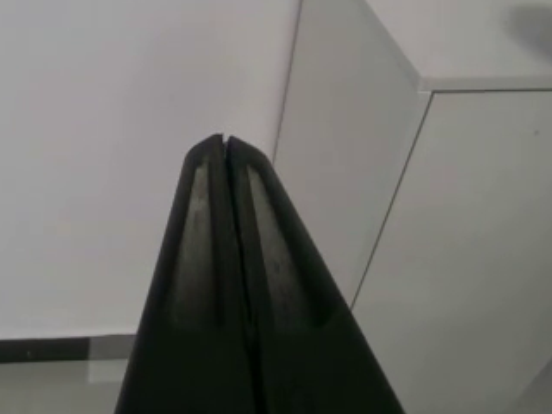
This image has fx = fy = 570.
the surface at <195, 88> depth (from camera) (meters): 0.71
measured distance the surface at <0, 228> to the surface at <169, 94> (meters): 0.36
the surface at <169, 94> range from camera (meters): 0.71
